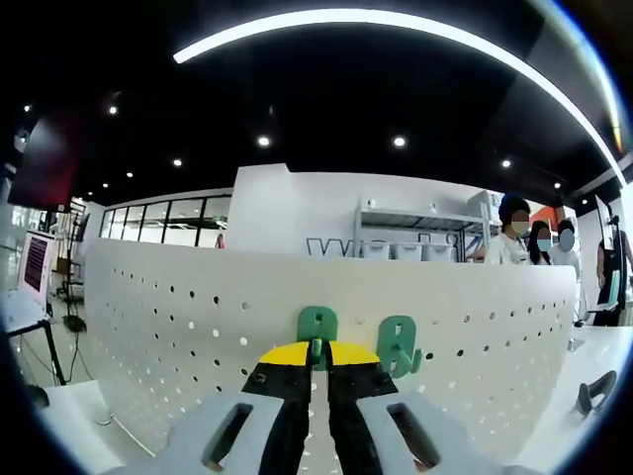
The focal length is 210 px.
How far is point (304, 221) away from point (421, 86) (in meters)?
2.167

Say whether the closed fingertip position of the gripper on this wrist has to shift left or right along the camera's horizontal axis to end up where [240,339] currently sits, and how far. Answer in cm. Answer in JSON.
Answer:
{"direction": "left", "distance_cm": 6.8}

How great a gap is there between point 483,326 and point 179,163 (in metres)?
3.977

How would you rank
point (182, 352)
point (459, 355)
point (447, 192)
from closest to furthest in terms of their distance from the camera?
point (459, 355) → point (182, 352) → point (447, 192)

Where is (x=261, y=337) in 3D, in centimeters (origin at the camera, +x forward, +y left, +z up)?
(12.9, 4.0, -6.4)

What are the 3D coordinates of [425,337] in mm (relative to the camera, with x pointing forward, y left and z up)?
(115, -70, -61)

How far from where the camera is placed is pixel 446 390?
0.343 ft

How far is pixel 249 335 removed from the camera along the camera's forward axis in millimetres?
130

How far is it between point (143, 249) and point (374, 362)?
0.223m

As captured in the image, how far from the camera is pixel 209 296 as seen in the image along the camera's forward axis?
0.456 feet

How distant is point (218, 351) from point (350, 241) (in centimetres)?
250.4

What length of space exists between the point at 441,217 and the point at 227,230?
2.584 m

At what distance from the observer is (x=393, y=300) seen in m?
0.123

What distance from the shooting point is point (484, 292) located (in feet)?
0.373

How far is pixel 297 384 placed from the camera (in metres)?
0.071

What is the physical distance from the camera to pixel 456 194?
99.97 inches

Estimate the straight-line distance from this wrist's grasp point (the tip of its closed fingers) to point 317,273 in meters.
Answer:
0.039

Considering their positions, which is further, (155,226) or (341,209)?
(155,226)

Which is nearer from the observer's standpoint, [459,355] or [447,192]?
[459,355]

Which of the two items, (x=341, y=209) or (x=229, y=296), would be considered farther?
(x=341, y=209)

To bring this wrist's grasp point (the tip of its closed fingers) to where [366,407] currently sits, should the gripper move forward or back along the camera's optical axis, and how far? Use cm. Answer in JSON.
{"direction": "back", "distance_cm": 7.1}

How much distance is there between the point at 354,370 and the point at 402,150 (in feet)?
9.517

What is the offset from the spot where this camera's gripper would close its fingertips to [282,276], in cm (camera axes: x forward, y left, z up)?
(0.6, 3.6, 3.5)

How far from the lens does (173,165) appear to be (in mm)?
3003

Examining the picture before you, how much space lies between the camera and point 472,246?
232.9 centimetres

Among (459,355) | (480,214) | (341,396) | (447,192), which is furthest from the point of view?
(447,192)

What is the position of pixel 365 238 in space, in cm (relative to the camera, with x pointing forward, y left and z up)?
(256.3, -56.7, 7.4)
